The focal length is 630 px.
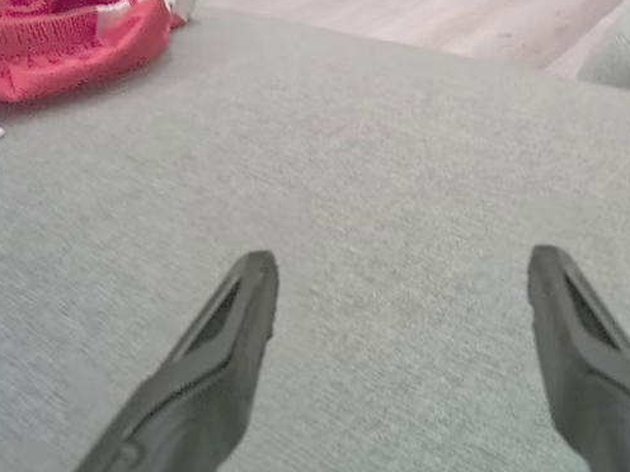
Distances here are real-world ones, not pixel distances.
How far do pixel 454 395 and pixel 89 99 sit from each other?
26.7 cm

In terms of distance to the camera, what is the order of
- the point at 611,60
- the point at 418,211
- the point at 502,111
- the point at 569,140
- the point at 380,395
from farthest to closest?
the point at 611,60 → the point at 502,111 → the point at 569,140 → the point at 418,211 → the point at 380,395

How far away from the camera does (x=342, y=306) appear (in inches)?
7.78

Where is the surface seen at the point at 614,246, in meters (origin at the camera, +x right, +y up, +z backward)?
(0.102, -0.004, -0.203)

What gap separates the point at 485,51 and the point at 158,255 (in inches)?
47.49

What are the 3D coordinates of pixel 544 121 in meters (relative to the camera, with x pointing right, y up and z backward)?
(0.109, 0.055, -0.287)

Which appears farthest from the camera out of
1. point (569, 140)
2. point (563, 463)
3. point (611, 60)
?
point (611, 60)

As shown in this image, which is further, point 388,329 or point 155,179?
point 155,179

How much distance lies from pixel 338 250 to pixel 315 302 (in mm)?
25

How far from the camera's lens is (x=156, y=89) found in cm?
35.2

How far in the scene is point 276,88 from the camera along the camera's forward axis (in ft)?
1.119

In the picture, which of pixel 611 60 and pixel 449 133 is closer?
pixel 449 133

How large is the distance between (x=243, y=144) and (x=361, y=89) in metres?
0.079

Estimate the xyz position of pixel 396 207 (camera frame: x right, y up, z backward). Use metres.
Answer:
(0.031, 0.011, -0.236)

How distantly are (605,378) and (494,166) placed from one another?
0.186 metres

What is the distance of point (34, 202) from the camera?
0.273 m

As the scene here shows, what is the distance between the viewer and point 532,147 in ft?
0.864

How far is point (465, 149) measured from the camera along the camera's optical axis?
0.267 m

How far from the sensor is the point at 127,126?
317 millimetres

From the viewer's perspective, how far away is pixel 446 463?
0.152 meters

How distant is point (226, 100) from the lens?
1.086ft

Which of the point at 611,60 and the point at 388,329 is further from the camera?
the point at 611,60

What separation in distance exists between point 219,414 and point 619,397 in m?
0.051
